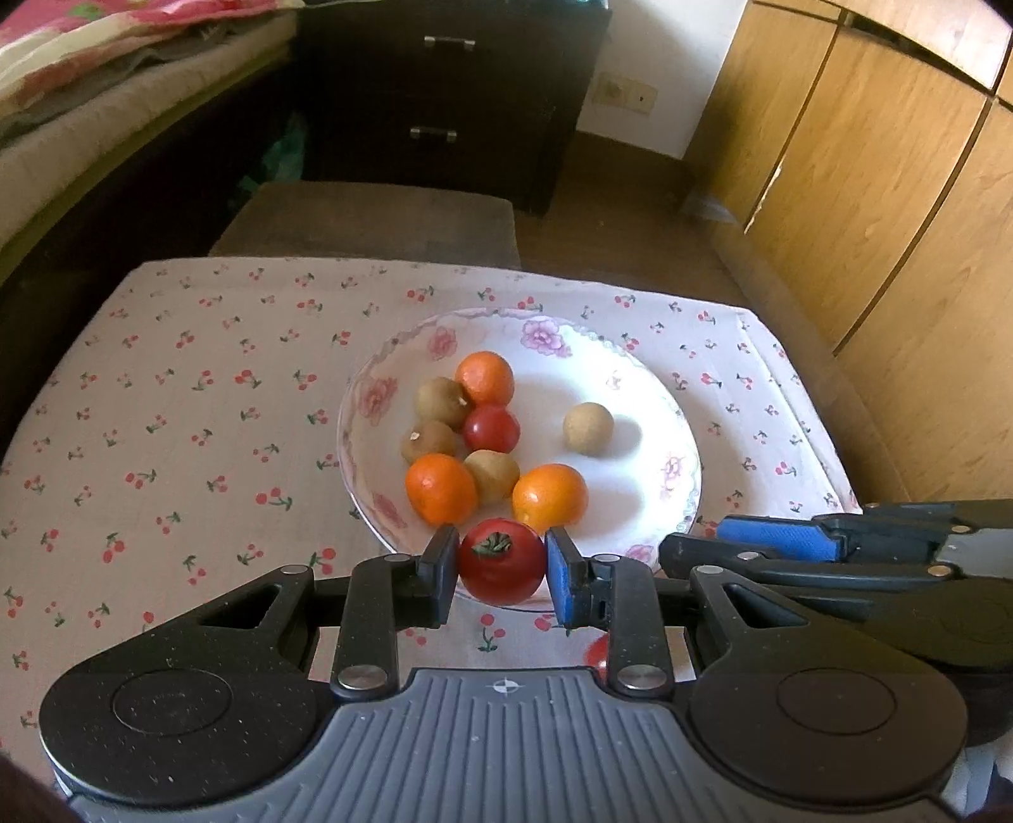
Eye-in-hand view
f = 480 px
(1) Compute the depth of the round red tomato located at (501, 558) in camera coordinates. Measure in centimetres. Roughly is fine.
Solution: ~14 centimetres
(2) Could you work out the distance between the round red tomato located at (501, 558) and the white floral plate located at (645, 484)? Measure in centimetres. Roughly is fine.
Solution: ~14 centimetres
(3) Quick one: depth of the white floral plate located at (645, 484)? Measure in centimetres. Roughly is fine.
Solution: ~25 centimetres
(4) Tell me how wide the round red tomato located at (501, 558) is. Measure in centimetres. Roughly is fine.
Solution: ~3 centimetres
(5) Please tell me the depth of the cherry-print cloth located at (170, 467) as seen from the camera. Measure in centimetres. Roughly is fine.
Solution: ~21 centimetres
